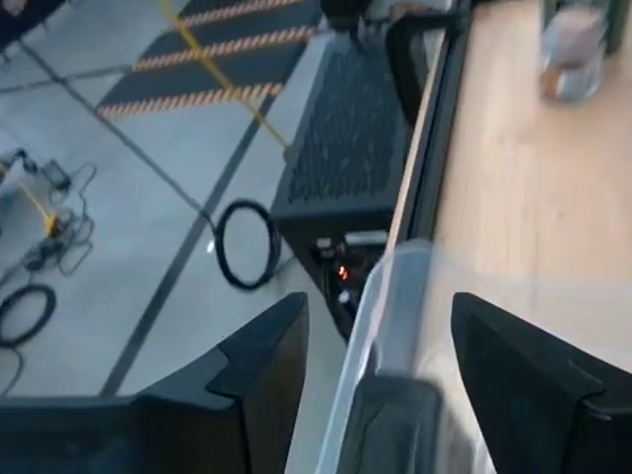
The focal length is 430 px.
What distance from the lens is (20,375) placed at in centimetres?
158.7

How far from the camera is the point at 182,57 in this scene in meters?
2.87

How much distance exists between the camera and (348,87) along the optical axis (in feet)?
3.08

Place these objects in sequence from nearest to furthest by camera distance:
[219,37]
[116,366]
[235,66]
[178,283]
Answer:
[116,366] → [178,283] → [235,66] → [219,37]

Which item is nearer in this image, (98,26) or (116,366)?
(116,366)

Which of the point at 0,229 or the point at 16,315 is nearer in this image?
the point at 16,315

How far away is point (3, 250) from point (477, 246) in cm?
252.0

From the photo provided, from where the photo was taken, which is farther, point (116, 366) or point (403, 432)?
point (116, 366)

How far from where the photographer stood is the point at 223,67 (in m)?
2.54

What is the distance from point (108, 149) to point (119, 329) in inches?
51.67

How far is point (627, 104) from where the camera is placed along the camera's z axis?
28.9cm

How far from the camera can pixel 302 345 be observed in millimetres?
89

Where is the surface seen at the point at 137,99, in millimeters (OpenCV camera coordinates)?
(-1101, -852, 2717)

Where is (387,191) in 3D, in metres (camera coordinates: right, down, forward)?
(0.121, -0.076, 0.708)

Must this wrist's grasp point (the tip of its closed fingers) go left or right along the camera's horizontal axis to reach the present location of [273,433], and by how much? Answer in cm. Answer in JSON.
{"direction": "left", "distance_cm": 2.4}

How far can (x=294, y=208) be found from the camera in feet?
2.51

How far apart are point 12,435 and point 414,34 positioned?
0.45 metres

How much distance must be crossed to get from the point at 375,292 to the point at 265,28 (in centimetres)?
283.6

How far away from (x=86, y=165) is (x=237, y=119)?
0.95 m

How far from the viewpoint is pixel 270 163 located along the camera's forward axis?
182.4 centimetres

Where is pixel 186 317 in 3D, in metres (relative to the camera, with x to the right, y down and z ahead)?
(-0.432, 0.272, 1.456)

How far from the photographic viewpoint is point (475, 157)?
0.31m

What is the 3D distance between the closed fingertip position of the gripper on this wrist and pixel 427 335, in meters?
0.14

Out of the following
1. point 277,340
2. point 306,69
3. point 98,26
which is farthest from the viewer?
point 98,26

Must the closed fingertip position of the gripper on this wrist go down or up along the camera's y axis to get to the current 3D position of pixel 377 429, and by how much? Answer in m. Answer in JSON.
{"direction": "down", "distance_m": 0.043}

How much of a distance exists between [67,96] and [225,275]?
2.73 metres

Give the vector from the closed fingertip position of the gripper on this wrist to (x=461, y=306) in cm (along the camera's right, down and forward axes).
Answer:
(1.7, -0.4, -0.9)
